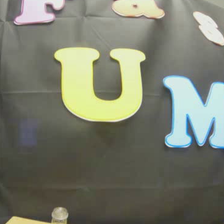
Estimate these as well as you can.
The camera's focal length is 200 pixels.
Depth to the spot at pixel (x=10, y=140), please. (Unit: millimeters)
648 mm

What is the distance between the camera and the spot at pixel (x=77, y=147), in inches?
26.9 in

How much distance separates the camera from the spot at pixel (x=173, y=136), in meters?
0.750 m

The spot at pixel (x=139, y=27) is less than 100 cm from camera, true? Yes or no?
yes

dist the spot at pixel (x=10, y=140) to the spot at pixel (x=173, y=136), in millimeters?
637 mm

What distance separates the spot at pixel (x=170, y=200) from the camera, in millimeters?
714 mm

